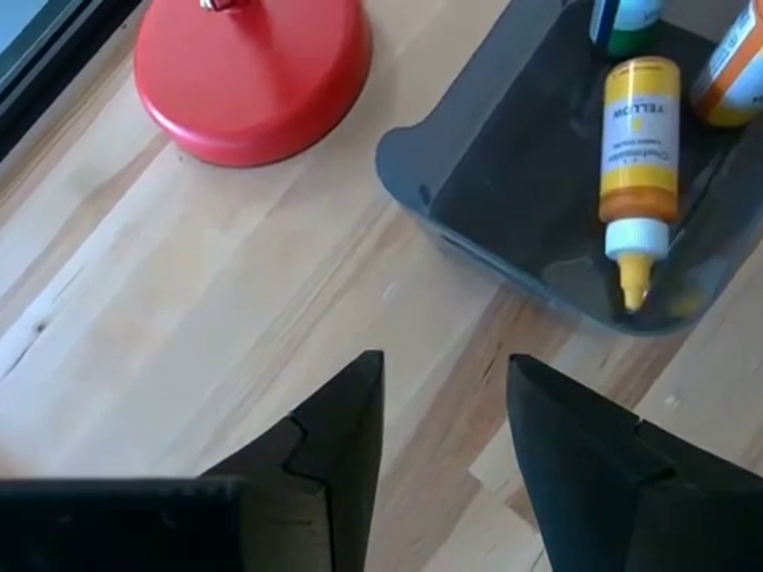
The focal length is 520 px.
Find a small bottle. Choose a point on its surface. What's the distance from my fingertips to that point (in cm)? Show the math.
Where the fingertips would meet: pixel (454, 380), depth ≈ 11.0 cm
Small bottle: pixel (638, 205), depth ≈ 23.7 cm
Ahead = object depth − fingertip depth = 23.7 − 11.0 = 12.7 cm
Right of the fingertips ≈ 9.7 cm
Down from the fingertips ≈ -5.8 cm
Straight-line distance = √(ahead² + right² + down²) = √(12.7² + 9.7² + (-5.8)²) = 17.0 cm
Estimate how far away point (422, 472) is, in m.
0.259
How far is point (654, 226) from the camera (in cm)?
23.5
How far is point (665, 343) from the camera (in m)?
0.253
